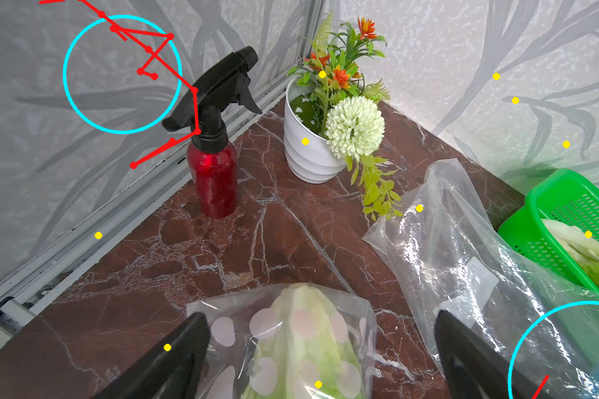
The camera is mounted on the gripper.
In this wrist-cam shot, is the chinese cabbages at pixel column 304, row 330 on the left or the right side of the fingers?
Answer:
Left
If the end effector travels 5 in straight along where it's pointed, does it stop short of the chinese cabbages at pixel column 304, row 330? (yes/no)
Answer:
No
